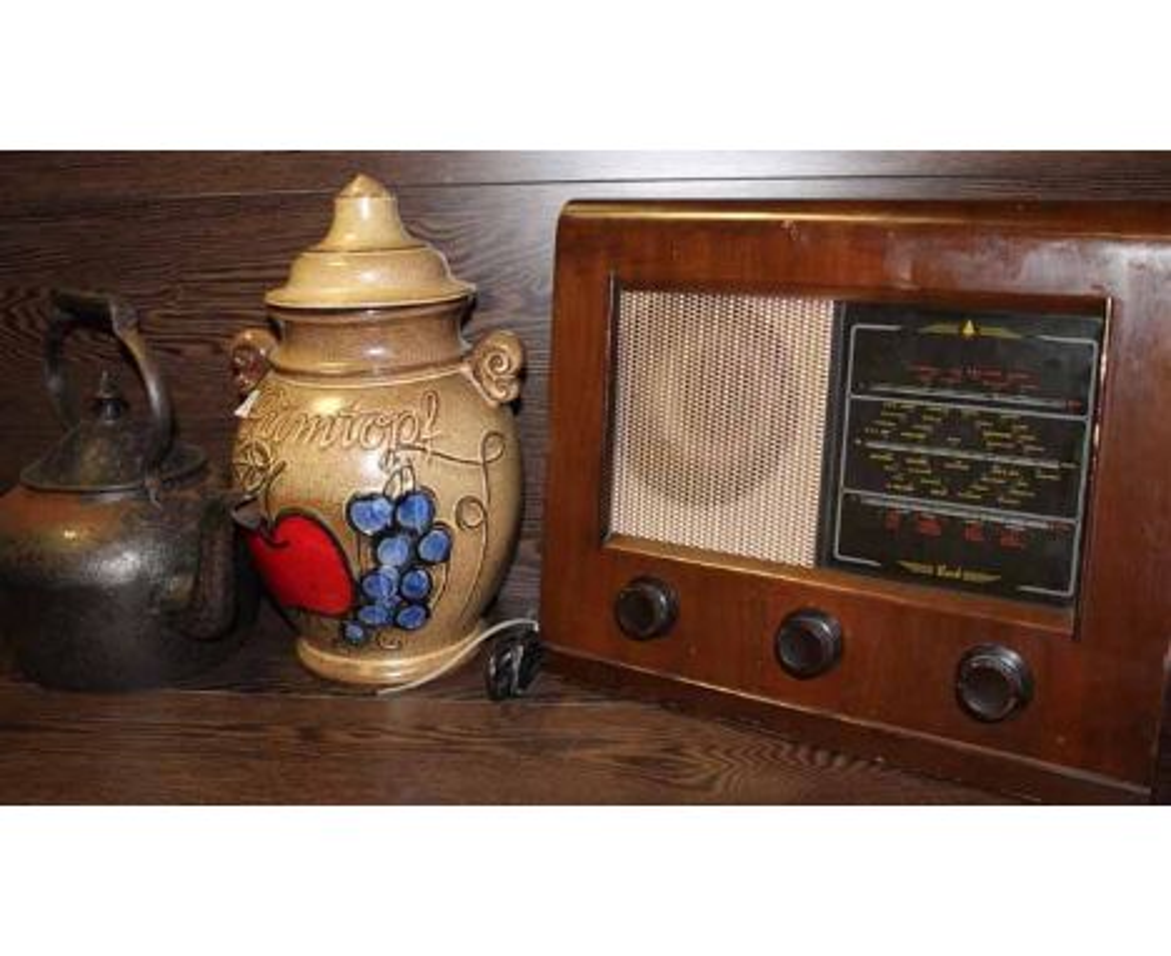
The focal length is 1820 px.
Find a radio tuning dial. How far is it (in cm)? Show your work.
Location: (992, 681)
Endpoints: (957, 676), (1032, 689)
Apparent size = √((1032 - 957)² + (689 - 676)²) = 76 px
Real size ≈ 4.0 cm
Depth = focal length × real size / apparent size = 1820 × 4.0 / 76 = 95.8 cm
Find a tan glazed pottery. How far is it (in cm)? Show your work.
Location: (379, 451)
Endpoints: (364, 176), (389, 681)
Apparent size = √((389 - 364)² + (681 - 176)²) = 506 px
Real size ≈ 29.5 cm
Depth = focal length × real size / apparent size = 1820 × 29.5 / 506 = 106.1 cm
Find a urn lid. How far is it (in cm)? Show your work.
Location: (369, 261)
Endpoints: (294, 261), (474, 286)
Apparent size = √((474 - 294)² + (286 - 261)²) = 182 px
Real size ≈ 10.6 cm
Depth = focal length × real size / apparent size = 1820 × 10.6 / 182 = 106.0 cm
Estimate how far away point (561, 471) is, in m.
1.08
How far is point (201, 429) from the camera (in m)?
1.28
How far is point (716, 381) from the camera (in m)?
1.04
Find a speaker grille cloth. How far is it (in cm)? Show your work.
Location: (721, 421)
Endpoints: (716, 294), (726, 551)
Apparent size = √((726 - 716)² + (551 - 294)²) = 257 px
Real size ≈ 14.8 cm
Depth = focal length × real size / apparent size = 1820 × 14.8 / 257 = 104.8 cm
